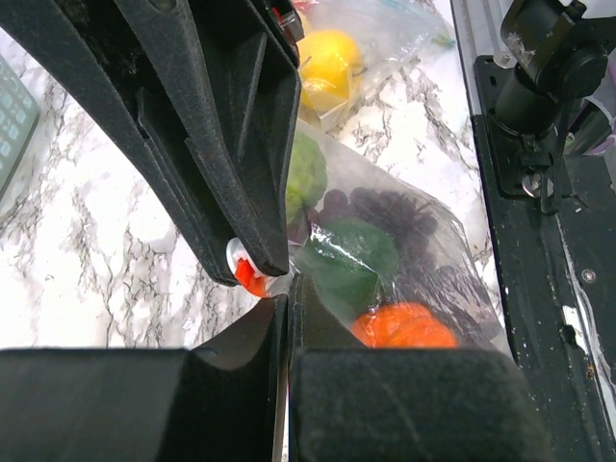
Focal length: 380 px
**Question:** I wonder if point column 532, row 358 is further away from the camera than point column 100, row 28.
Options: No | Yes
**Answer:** Yes

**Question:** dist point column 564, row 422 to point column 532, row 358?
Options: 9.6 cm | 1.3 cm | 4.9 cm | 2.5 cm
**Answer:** 4.9 cm

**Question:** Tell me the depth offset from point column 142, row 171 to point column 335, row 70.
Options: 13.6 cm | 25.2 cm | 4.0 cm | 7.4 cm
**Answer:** 25.2 cm

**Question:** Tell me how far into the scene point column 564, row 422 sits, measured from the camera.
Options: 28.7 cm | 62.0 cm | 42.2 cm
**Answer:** 28.7 cm

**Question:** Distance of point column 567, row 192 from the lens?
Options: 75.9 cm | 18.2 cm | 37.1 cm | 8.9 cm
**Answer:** 37.1 cm

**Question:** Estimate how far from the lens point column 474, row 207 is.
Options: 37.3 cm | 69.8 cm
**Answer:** 37.3 cm

